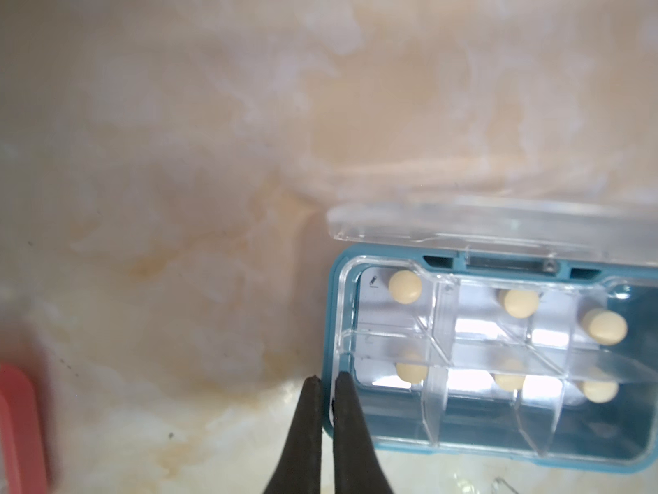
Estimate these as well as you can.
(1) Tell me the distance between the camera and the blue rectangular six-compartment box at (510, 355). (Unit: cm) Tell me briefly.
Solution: 10.2 cm or so.
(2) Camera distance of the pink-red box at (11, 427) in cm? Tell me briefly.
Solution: Roughly 8.4 cm from the viewpoint.
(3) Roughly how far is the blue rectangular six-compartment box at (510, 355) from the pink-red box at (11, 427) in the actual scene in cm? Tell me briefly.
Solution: Somewhere around 16.6 cm.
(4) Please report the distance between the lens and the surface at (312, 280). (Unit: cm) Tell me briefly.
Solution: About 10.3 cm.
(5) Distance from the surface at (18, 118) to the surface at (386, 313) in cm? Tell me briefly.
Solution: About 13.7 cm.
